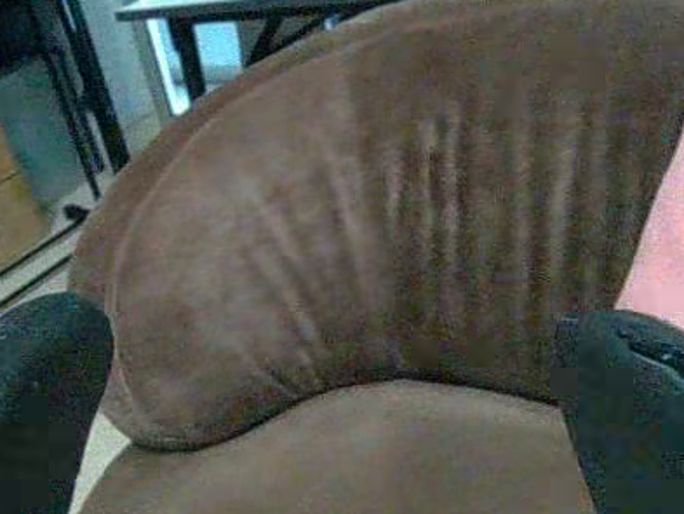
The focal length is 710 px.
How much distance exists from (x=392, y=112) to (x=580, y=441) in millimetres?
591

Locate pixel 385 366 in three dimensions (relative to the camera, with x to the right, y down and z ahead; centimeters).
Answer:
(4.4, 11.5, 74.3)

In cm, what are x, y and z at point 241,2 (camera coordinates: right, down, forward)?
(-12.8, -31.8, 89.2)

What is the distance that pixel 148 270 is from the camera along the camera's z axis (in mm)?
636

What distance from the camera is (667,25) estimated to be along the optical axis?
0.59m

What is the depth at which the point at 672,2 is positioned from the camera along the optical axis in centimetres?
59.7

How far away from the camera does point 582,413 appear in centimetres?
9.8

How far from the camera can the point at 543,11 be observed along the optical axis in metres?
0.64

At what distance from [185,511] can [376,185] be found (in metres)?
0.35

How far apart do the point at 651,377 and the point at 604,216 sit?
0.56m

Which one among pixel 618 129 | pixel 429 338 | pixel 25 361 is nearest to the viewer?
pixel 25 361

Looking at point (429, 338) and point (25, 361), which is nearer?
point (25, 361)

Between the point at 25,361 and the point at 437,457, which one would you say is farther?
the point at 437,457

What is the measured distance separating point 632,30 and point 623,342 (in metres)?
0.58

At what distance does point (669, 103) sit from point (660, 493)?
56.2cm

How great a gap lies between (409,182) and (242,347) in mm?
224

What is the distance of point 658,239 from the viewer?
50.4cm

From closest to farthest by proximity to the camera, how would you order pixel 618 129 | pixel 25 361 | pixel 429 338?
pixel 25 361 → pixel 618 129 → pixel 429 338

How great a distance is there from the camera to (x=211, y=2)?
2.993 ft

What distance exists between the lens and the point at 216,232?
0.66m

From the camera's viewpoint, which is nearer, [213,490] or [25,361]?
[25,361]

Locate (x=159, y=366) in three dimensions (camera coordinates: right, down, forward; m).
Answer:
(-0.171, 0.103, 0.645)

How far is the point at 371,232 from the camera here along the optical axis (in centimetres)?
68.6
